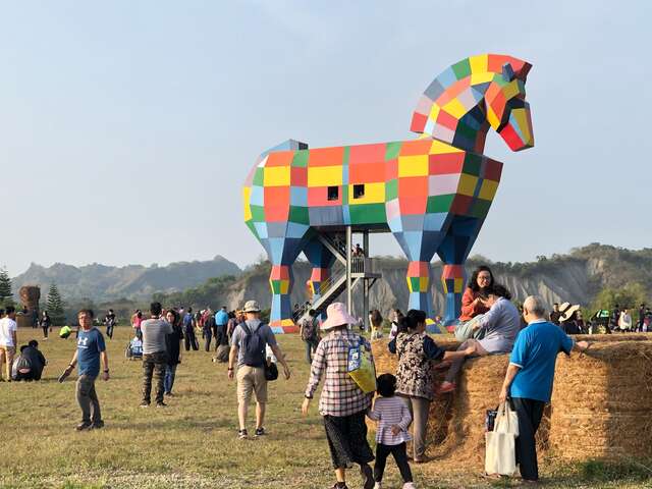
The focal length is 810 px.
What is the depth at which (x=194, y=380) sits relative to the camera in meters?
18.3

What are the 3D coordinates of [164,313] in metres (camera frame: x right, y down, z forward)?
(-3.71, 1.58, 18.55)

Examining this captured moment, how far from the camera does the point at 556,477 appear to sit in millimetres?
8008

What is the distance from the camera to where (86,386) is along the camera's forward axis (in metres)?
11.4

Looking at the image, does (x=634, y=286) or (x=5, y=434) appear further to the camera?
(x=634, y=286)

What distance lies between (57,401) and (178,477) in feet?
23.8

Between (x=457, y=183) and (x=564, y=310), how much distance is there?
690 inches

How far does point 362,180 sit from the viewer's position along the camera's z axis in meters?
33.2

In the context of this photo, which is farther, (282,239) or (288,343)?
(282,239)

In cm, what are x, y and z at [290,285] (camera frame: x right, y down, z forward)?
(-157, 184, 3606)

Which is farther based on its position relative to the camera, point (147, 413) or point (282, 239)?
point (282, 239)

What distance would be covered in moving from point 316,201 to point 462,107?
729 centimetres

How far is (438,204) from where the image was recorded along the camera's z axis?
31.7 meters

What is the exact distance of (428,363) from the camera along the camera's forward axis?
29.6 ft

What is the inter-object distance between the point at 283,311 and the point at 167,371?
20570 millimetres

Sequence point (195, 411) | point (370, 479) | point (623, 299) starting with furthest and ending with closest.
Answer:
point (623, 299), point (195, 411), point (370, 479)

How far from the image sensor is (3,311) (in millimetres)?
19859

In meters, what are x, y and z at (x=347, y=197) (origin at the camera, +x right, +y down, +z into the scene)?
(0.91, -1.96, 33.44)

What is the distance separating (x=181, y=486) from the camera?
25.7ft

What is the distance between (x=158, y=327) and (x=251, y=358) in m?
3.61

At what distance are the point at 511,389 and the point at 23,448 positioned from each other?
608cm

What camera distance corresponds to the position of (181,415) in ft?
42.1

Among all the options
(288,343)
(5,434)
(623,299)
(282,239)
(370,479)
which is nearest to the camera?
(370,479)
